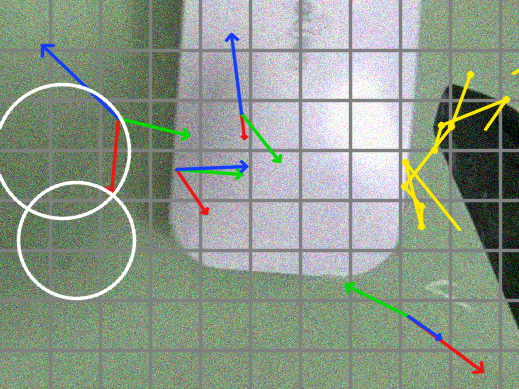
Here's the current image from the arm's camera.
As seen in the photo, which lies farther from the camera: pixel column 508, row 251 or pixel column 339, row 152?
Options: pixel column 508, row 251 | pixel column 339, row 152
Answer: pixel column 339, row 152
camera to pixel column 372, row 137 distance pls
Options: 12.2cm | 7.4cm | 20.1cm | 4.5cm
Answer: 20.1cm
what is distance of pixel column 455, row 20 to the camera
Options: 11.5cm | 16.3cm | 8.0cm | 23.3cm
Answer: 23.3cm
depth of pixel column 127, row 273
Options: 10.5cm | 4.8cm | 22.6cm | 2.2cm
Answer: 22.6cm
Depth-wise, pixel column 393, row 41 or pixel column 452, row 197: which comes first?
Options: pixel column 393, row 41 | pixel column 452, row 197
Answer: pixel column 393, row 41
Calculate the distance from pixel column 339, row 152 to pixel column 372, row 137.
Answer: 0.9cm
